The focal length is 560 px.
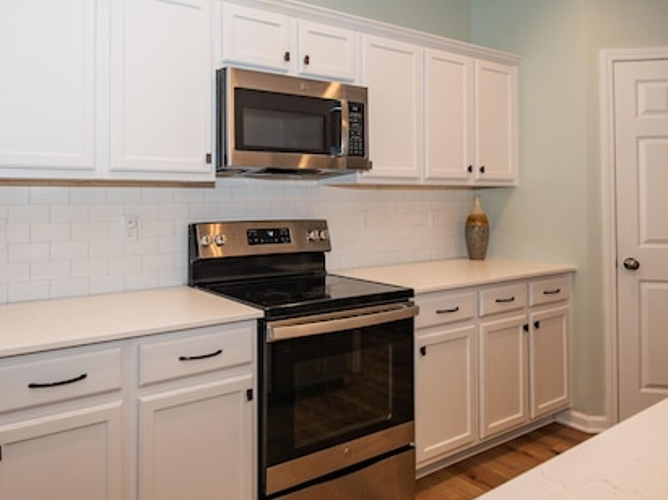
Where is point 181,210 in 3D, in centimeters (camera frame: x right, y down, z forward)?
(-68, -18, 245)

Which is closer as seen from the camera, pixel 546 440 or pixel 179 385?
pixel 179 385

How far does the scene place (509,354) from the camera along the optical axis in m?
3.02

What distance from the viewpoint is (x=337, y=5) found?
3.14 m

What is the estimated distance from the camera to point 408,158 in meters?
3.00

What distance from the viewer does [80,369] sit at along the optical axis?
155 centimetres

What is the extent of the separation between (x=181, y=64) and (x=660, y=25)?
106 inches

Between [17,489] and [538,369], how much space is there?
8.68 feet

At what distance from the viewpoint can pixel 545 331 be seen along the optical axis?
10.6 ft

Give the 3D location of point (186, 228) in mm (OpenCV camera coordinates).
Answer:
(-663, -97, 2454)

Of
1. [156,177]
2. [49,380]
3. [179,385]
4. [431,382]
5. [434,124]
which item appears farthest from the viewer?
[434,124]

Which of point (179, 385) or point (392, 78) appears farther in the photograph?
point (392, 78)

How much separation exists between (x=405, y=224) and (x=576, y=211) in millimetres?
951

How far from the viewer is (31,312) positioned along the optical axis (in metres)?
1.83

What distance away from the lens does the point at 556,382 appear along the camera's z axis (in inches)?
131

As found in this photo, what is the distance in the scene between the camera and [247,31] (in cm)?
233

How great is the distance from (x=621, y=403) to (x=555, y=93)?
1824mm

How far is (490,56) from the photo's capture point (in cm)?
344

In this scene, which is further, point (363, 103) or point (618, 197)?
point (618, 197)

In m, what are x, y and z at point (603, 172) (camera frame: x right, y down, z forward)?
(1.49, -0.42, 3.40)

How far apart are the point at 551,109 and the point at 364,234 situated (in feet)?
4.41

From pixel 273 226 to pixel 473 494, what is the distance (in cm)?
152

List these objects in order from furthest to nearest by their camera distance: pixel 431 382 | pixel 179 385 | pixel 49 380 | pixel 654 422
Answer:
1. pixel 431 382
2. pixel 179 385
3. pixel 49 380
4. pixel 654 422
